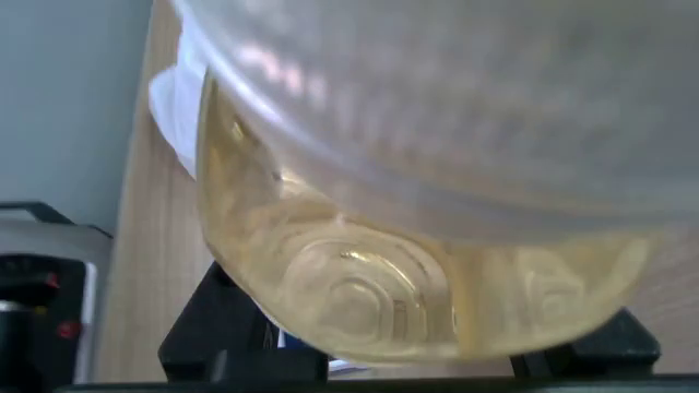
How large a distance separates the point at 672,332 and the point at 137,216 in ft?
1.60

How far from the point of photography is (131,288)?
254 mm

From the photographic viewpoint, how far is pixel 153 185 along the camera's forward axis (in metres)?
0.30

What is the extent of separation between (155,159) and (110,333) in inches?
5.84

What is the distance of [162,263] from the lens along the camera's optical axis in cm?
27.1

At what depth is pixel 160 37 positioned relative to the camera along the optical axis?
1.301 feet

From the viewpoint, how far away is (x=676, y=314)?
33.2cm

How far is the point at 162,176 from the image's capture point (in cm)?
30.9

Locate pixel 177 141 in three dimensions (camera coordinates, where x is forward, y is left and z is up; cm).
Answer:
(29.5, 14.4, 4.4)

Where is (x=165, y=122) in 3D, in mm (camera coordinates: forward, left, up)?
(296, 154, 59)

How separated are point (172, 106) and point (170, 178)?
6.3 centimetres

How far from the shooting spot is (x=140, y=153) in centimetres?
31.4

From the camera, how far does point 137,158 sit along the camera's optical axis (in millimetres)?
310

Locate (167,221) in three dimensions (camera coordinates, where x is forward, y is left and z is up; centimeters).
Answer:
(29.0, 15.0, -2.2)

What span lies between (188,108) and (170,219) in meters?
0.09

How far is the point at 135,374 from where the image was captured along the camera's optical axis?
0.23 meters
